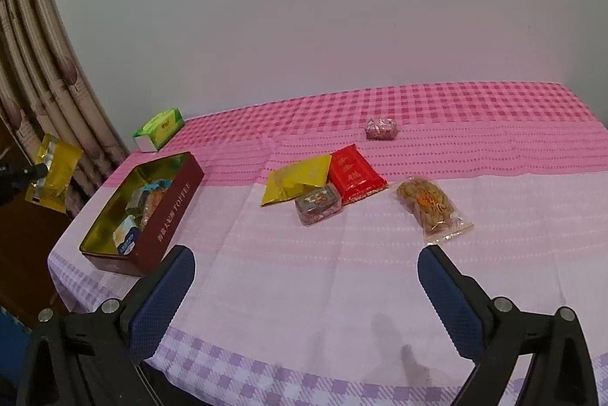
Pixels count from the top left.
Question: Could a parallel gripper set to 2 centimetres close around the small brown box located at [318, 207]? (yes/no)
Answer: No.

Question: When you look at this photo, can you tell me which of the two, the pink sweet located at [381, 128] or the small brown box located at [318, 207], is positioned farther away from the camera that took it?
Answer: The pink sweet.

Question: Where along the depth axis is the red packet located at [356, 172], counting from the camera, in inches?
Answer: 13.7 inches.

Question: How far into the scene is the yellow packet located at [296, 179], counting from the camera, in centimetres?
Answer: 35.9 centimetres.

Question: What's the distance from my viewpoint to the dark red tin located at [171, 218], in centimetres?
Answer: 37.4 centimetres.

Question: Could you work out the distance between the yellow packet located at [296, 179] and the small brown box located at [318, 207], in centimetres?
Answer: 6.5 centimetres.

